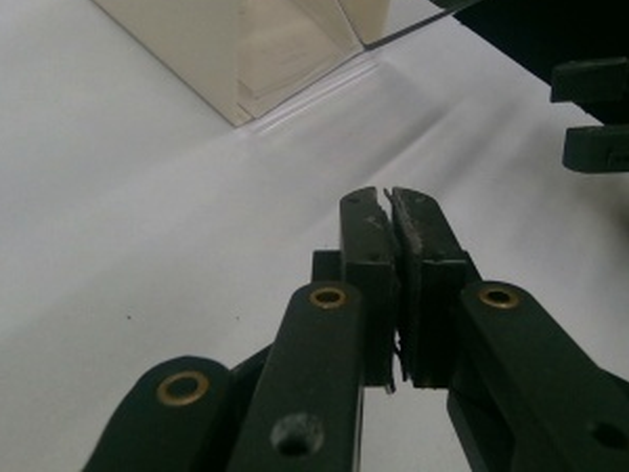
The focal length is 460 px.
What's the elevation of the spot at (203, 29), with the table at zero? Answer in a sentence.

Measured up from the table, the spot at (203, 29) is at 39 mm.

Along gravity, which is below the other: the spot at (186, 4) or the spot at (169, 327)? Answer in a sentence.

The one that's lower is the spot at (169, 327).

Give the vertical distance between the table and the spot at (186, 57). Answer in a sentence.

Relative to the table, the height of the spot at (186, 57) is 18 mm.

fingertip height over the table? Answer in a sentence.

To bring its tips level with the table, the hand must descend 82 mm.

